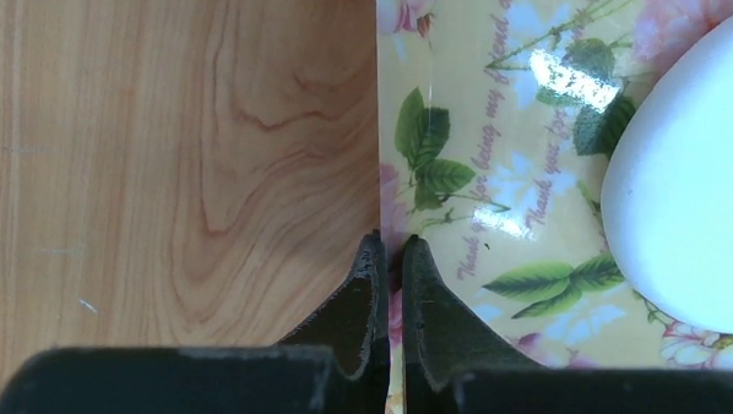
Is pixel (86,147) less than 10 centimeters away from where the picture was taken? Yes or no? No
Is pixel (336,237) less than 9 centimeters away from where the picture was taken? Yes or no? No
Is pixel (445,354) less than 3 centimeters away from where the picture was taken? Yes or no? No
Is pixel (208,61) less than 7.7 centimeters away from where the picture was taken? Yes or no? No
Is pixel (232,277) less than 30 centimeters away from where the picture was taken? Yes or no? Yes
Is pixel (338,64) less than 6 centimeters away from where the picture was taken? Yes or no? No
